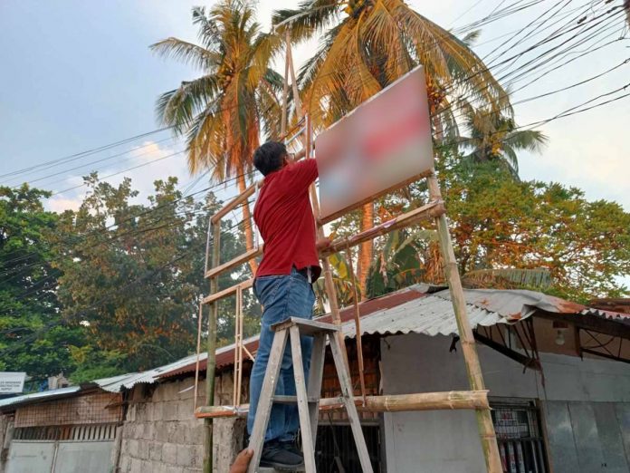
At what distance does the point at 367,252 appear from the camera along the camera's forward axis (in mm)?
11984

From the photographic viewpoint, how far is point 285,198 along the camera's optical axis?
274 centimetres

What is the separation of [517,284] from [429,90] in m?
4.86

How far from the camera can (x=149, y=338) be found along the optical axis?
20297 mm

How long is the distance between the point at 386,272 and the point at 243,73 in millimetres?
7032

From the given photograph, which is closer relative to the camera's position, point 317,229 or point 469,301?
point 317,229

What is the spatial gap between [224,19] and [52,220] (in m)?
16.4

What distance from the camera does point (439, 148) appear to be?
13.0 meters

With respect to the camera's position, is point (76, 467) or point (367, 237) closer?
point (367, 237)

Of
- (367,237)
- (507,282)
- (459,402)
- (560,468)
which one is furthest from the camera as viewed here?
(507,282)

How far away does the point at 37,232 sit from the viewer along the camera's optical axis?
24109 millimetres

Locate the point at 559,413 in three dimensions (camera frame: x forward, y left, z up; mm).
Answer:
(6012, -3068, -2218)

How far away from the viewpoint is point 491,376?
5461 mm

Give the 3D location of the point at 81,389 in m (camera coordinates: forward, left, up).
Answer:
(8.54, 4.15, -2.71)

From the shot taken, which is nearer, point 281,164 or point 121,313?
point 281,164

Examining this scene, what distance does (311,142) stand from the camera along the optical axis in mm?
3537

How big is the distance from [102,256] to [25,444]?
9.71 m

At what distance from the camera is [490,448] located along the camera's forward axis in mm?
2152

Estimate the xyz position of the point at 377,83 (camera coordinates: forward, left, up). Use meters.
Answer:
(10.52, -1.36, 3.34)

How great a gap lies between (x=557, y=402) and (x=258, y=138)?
10.7 metres

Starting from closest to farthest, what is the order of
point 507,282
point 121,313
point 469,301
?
1. point 469,301
2. point 507,282
3. point 121,313

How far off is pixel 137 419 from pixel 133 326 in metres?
13.1

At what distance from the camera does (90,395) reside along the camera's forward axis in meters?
9.29
